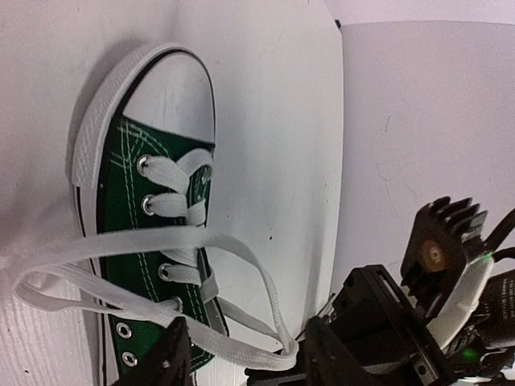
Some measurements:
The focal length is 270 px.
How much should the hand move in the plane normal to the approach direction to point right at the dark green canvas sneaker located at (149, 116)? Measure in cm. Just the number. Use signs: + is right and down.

(-5, -7)

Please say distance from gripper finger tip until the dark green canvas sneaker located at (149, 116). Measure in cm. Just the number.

10

